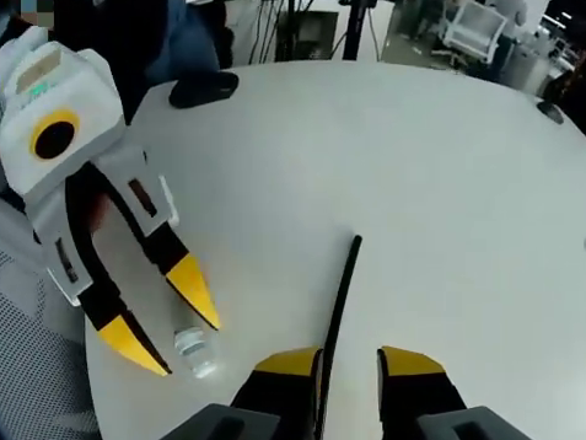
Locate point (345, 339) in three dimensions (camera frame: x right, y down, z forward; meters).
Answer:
(0.032, 0.079, 0.155)

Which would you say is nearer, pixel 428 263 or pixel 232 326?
pixel 232 326

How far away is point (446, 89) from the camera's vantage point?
0.371 meters

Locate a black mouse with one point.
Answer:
(203, 87)

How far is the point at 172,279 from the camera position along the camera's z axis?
0.138 metres

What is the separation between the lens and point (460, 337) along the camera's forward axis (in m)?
0.148

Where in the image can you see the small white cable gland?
(194, 350)

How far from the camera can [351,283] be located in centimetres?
17.7

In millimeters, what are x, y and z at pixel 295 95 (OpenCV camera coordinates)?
(-2, -165, 319)

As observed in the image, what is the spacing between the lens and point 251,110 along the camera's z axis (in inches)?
11.70

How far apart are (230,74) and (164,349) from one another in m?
0.326

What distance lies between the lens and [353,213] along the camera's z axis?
0.694 ft

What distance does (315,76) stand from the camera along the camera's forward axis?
35.3cm

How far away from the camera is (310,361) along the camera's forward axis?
88 millimetres

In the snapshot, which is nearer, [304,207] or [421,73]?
[304,207]

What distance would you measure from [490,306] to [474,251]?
53 millimetres

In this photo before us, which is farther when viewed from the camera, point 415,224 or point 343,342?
point 415,224

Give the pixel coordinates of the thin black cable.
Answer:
(345,279)

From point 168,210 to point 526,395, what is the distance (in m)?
0.297

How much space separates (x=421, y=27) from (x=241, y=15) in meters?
3.109
